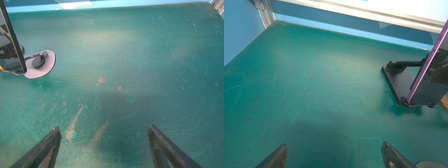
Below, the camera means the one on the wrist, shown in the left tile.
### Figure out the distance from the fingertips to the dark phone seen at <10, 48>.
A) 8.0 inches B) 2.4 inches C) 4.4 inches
A)

